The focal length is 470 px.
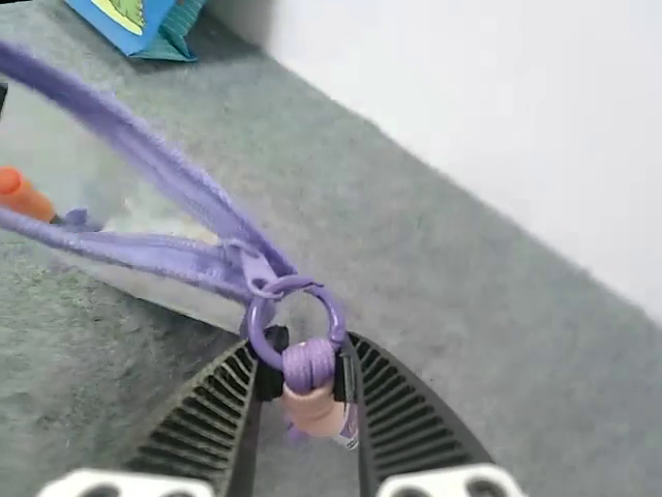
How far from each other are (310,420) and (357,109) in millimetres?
457

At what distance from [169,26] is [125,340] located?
0.358 m

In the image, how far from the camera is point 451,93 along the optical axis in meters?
0.455

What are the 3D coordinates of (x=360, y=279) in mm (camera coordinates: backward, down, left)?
(-364, 23, -16)

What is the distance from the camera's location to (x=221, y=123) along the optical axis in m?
0.448

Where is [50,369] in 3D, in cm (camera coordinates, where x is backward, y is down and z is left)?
(-26.1, 6.7, 16.2)

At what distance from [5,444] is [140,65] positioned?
14.81 inches

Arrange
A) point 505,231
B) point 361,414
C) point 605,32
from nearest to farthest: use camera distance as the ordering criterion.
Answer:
point 361,414 → point 605,32 → point 505,231

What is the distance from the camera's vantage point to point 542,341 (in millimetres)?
372

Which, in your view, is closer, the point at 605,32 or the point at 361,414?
the point at 361,414

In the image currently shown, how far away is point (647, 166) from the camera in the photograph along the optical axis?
0.374 meters

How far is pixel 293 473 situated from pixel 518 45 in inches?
14.59

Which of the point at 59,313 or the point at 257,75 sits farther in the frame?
the point at 257,75

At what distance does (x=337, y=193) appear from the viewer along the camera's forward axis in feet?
1.396

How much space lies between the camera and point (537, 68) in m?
0.394

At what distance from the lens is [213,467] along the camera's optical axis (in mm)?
79

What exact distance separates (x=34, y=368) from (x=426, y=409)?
251 mm

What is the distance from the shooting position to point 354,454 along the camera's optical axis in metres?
0.274

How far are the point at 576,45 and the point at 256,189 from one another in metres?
0.282

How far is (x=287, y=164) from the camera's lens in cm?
43.3

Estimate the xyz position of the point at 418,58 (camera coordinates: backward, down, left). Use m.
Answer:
(-0.460, -0.187, -0.077)

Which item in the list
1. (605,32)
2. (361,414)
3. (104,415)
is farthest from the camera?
(605,32)

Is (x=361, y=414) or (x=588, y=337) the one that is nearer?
(x=361, y=414)
